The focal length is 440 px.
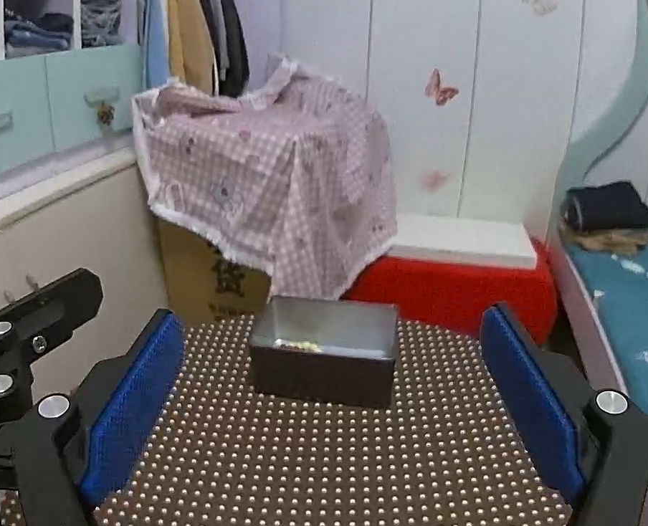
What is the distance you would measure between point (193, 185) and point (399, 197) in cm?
92.3

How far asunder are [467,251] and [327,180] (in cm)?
60.0

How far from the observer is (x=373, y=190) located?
56.62 inches

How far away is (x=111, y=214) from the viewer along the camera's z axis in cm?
101.0

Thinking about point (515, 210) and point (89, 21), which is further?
point (515, 210)

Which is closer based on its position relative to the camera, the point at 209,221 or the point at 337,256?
the point at 209,221

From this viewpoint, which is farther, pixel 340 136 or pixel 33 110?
pixel 340 136

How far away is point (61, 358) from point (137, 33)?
36.18 inches

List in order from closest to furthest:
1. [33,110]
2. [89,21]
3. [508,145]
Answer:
[33,110], [89,21], [508,145]

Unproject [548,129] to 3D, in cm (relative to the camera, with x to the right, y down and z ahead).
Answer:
(85.2, -48.3, 146.9)

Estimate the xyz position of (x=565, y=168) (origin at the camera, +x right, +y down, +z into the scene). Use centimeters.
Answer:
(92.9, -33.8, 149.0)

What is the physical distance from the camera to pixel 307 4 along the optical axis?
147.0 cm

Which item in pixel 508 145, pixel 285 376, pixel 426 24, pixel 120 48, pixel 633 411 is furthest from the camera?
pixel 508 145

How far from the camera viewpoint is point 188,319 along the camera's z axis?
1320 mm

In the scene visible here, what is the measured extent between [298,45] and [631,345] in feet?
4.964

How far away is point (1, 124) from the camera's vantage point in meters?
0.714

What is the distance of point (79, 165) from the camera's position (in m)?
0.997

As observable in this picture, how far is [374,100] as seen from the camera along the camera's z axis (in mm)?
1592

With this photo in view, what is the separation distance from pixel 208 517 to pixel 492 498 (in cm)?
23.9

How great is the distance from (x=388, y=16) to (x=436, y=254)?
880 mm

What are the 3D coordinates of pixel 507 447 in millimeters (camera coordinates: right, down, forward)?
(175, 184, 379)

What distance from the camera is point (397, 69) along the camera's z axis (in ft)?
4.972

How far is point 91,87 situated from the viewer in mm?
957
